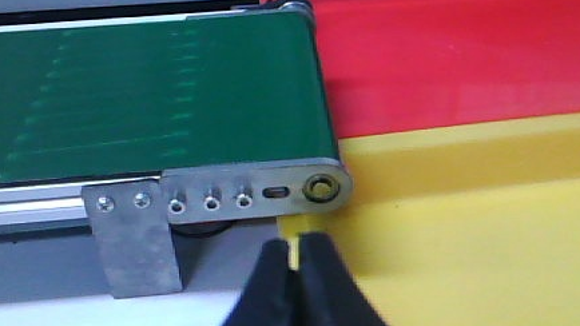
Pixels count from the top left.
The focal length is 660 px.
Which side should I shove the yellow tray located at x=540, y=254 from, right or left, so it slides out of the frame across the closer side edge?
Left.

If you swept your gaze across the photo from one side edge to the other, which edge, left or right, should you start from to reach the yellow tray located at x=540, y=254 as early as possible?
Right.

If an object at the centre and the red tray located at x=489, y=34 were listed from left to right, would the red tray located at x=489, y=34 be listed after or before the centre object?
After.

